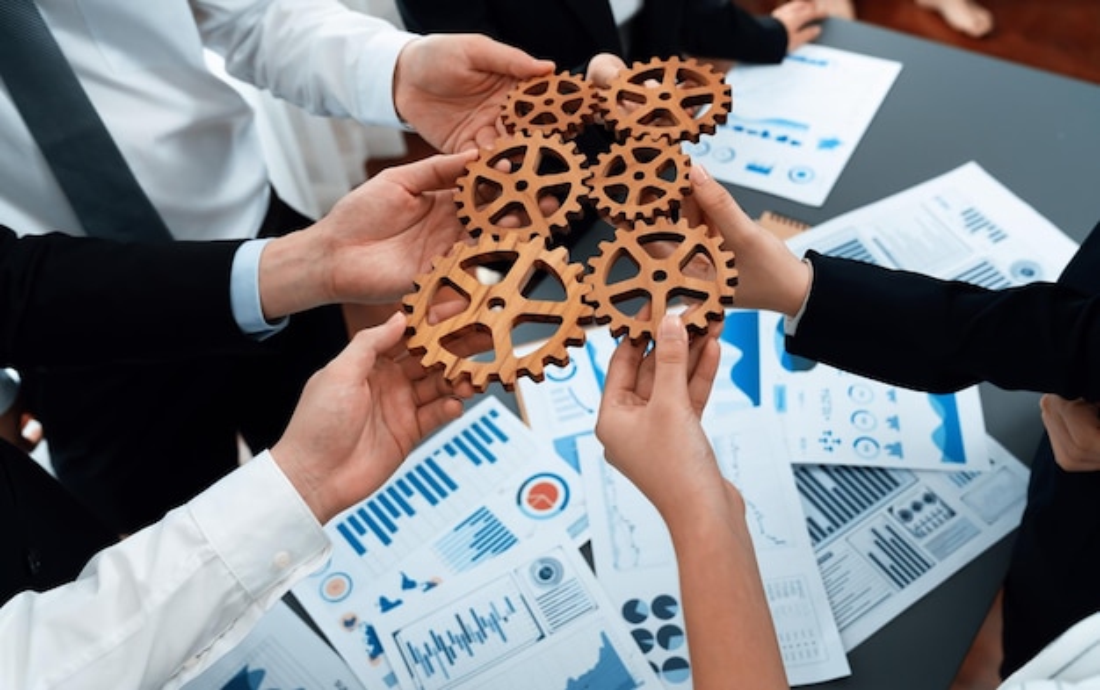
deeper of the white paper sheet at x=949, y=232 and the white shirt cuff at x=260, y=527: the white paper sheet
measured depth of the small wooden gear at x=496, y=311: 0.788 m
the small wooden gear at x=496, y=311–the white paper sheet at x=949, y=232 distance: 0.452 m
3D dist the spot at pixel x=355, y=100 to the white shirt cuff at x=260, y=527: 0.400 m
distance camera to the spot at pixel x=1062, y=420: 0.792 m
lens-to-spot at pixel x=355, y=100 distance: 0.961 m
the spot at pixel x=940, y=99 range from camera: 1.117 m
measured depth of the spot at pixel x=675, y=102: 0.890 m
